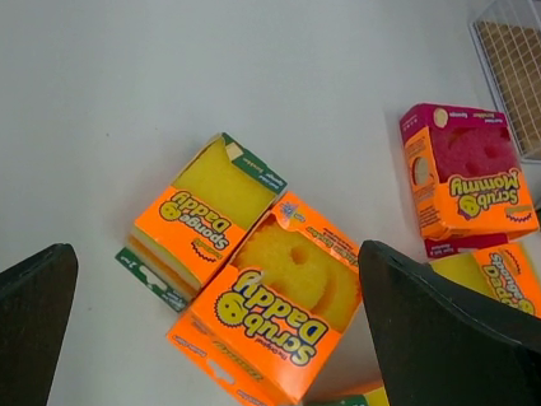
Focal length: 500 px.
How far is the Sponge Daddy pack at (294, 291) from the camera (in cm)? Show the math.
True span ~ 15.5 cm
Endpoints: (219, 383), (342, 234)
Span in the image = sqrt((342 - 219)**2 + (383 - 234)**2) = 193 px
Distance = focal length * true span / span in the image = 500 * 15.5 / 193 = 40.2 cm
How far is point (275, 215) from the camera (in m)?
0.406
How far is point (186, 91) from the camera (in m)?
0.484
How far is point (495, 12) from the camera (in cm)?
65.2
